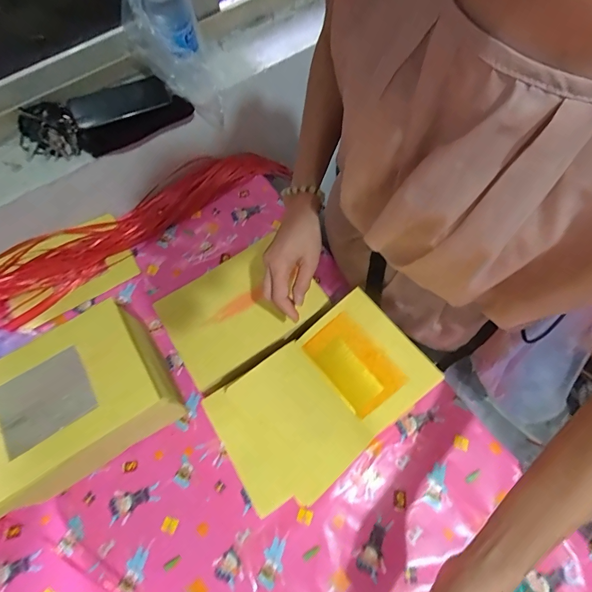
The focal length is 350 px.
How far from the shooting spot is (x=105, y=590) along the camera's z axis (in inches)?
19.37

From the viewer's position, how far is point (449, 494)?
1.682ft

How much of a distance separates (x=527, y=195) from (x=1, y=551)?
2.531 ft

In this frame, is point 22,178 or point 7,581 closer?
point 7,581

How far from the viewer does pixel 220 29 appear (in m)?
0.665

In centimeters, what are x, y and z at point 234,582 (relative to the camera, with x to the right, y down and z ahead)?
(-8.4, 39.5, 48.8)

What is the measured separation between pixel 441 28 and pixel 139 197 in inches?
26.36

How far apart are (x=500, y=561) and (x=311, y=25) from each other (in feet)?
2.935

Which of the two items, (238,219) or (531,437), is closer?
(238,219)

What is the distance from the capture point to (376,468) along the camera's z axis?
0.530 meters

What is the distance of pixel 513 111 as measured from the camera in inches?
6.81

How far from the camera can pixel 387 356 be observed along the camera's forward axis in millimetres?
453

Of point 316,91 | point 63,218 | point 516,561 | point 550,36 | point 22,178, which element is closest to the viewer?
point 550,36

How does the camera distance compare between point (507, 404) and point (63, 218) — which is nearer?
point (63, 218)

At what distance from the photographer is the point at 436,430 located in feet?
1.786

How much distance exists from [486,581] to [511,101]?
39.4 centimetres

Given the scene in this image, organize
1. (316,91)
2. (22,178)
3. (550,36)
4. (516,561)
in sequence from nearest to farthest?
(550,36) < (516,561) < (316,91) < (22,178)

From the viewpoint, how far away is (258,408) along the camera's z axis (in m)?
0.434

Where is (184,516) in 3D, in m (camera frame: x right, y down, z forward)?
(-0.164, 0.325, 0.523)

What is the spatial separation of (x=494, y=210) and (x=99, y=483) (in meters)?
0.640

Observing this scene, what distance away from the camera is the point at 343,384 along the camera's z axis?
461 millimetres

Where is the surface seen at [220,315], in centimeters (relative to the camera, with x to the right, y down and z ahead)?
(-11.6, 3.0, 54.2)

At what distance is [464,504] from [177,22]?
0.846 metres
